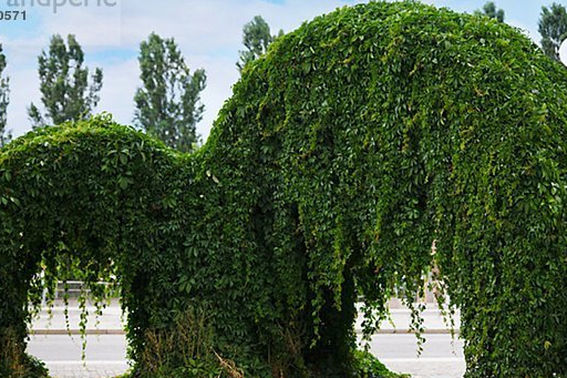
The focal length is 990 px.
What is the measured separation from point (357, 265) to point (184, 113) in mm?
30890

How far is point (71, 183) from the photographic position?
11.2m

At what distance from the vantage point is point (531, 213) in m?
9.22

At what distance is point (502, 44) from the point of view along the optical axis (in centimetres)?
1013

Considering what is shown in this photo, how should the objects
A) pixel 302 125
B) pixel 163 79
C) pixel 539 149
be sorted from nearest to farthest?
pixel 539 149 < pixel 302 125 < pixel 163 79

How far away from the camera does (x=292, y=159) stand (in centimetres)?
1106

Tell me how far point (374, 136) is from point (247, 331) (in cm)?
281

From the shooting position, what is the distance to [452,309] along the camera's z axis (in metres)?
10.1

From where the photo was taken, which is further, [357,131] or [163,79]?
[163,79]

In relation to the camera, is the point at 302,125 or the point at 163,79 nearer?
the point at 302,125

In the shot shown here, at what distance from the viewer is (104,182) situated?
36.8 feet

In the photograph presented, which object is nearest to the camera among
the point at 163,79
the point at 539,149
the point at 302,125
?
the point at 539,149

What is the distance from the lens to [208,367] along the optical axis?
11.1 meters

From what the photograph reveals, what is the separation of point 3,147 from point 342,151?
12.9ft

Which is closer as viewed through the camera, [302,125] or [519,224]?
[519,224]

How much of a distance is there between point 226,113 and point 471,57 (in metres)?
3.01

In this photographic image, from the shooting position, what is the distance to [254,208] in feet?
37.5

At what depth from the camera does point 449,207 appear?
387 inches

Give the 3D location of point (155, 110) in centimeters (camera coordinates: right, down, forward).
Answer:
(-538, -330, 4150)

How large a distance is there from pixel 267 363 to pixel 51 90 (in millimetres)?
32649

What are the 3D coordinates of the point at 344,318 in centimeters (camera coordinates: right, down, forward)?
(78, 165, 1256)

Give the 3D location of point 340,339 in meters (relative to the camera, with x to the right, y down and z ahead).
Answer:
(0.72, 1.91, 12.51)

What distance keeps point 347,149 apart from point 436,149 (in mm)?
1121
